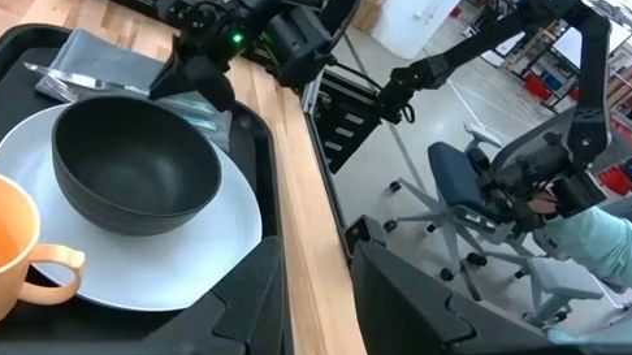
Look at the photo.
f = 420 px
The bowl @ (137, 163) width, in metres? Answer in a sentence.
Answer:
The bowl @ (137, 163) has a width of 0.148 metres.
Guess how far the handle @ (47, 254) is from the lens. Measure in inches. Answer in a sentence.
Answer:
Seen from the camera, the handle @ (47, 254) lies at a depth of 11.2 inches.
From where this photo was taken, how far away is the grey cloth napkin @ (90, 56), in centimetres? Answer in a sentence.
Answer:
The range from the camera to the grey cloth napkin @ (90, 56) is 54.0 centimetres.
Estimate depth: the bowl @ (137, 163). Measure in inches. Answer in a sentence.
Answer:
The bowl @ (137, 163) is at a depth of 17.5 inches.
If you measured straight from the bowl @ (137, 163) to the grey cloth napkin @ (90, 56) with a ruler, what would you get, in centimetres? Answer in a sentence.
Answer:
The segment joining the bowl @ (137, 163) and the grey cloth napkin @ (90, 56) has a length of 19.6 centimetres.
